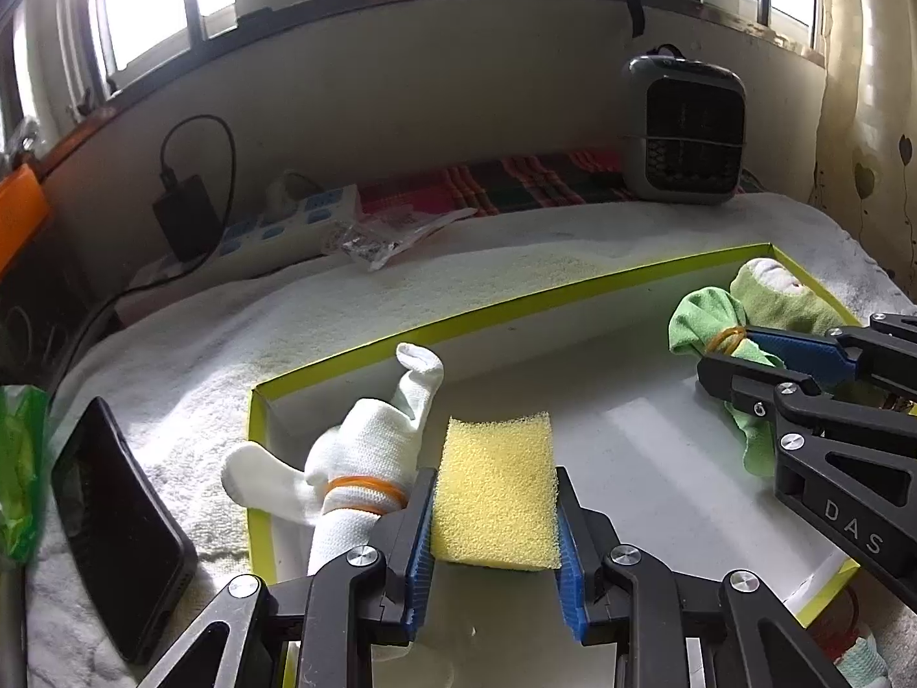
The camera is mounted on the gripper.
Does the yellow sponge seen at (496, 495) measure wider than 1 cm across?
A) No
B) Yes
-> B
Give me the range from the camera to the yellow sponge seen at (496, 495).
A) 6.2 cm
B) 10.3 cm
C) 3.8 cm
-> B
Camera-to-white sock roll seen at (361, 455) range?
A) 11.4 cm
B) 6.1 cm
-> A
